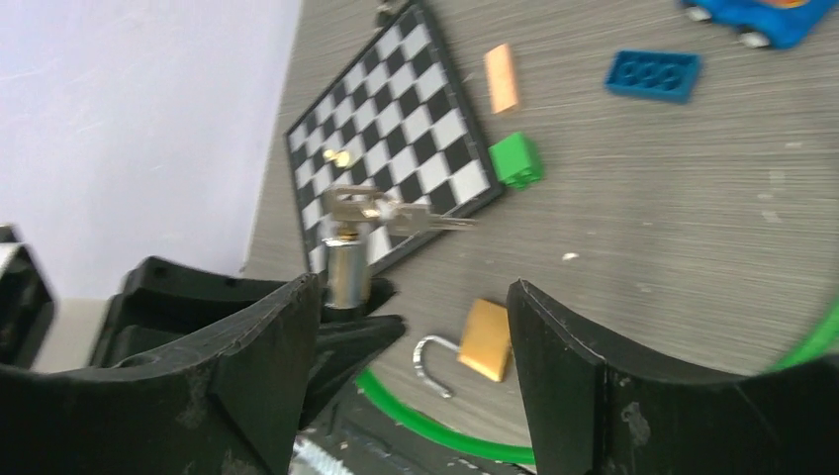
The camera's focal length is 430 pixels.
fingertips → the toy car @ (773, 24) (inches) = 12.4
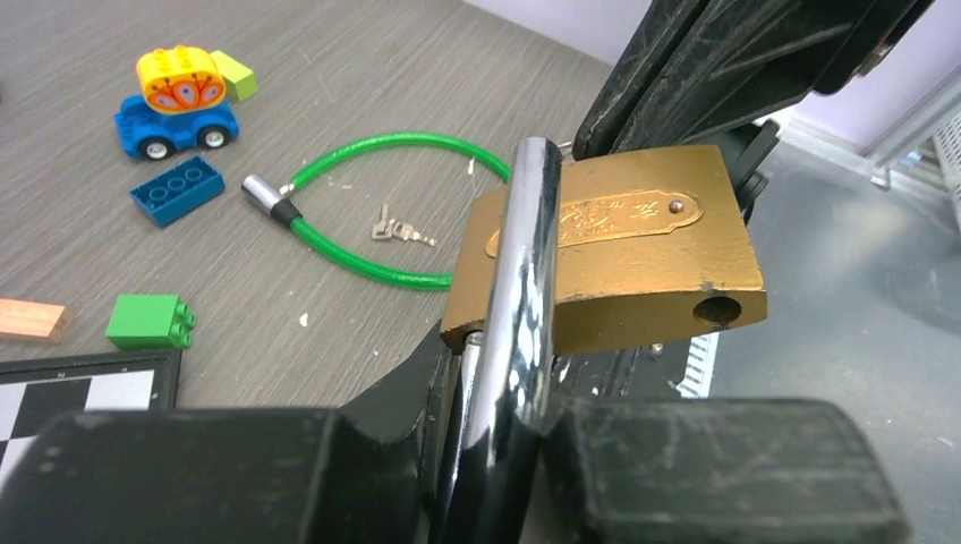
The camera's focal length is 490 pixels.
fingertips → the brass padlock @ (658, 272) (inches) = 2.7
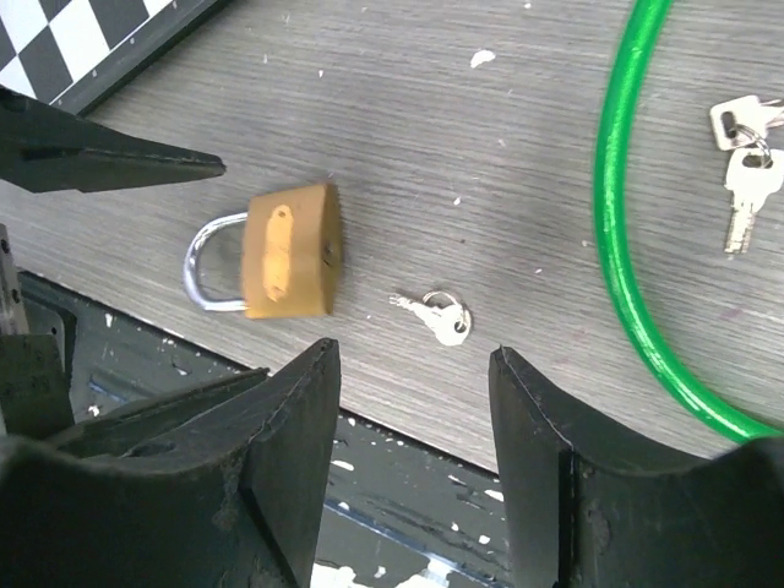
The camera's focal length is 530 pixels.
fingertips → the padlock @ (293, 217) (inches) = 5.5
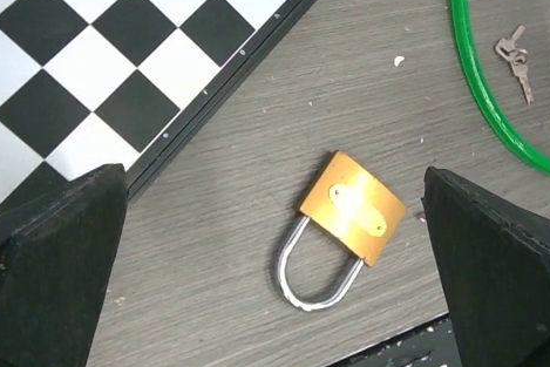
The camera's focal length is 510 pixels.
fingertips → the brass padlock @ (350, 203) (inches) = 7.7
